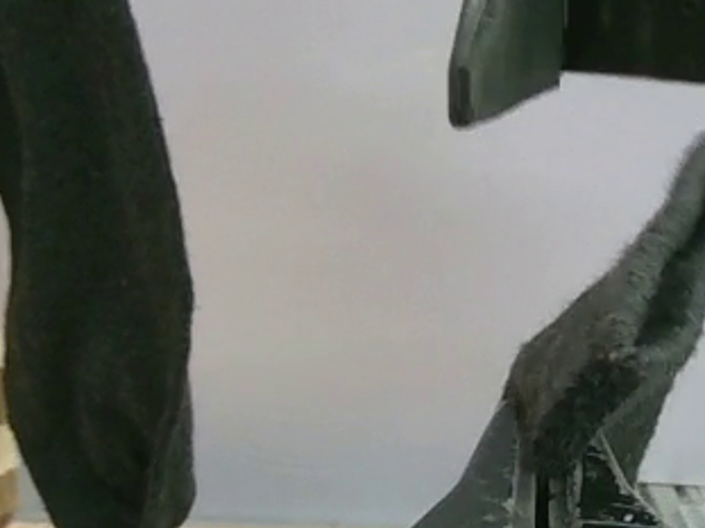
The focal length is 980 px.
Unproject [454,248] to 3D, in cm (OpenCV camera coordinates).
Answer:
(6.5, -1.0, 60.8)

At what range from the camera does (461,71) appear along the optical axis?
0.18 meters

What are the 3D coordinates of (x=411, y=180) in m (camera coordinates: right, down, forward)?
(0.037, -0.050, 0.592)

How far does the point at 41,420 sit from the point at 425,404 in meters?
0.42

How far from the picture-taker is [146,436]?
245 mm

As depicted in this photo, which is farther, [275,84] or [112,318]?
[275,84]

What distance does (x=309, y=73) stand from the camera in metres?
0.57

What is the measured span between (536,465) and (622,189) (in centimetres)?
51.1

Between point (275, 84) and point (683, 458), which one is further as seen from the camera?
point (683, 458)

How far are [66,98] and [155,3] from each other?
36.0 centimetres

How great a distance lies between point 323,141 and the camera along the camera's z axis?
585 millimetres

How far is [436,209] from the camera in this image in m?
0.60

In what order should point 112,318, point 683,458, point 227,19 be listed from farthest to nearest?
point 683,458 > point 227,19 > point 112,318

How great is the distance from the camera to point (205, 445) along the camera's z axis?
0.66 metres

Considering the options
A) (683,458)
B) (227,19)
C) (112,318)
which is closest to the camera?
(112,318)

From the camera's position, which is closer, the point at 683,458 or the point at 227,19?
the point at 227,19

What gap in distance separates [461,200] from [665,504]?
0.26 meters

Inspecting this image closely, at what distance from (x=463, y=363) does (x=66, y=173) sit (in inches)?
17.38

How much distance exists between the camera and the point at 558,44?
23.3cm

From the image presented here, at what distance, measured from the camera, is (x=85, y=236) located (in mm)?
229

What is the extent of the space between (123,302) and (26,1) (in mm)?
66

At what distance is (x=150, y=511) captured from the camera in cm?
25.1

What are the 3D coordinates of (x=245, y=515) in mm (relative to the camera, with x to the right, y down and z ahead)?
(-68, 168, 674)
